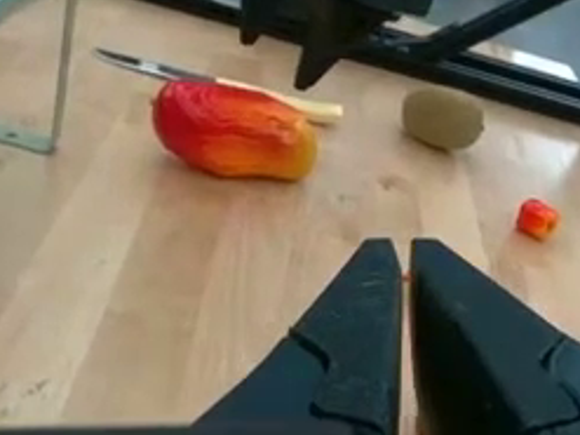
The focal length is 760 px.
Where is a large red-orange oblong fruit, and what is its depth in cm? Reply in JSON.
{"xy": [235, 132], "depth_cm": 50.6}
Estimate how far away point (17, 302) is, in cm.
38.4
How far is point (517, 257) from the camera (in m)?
0.55
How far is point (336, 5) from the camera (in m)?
0.45
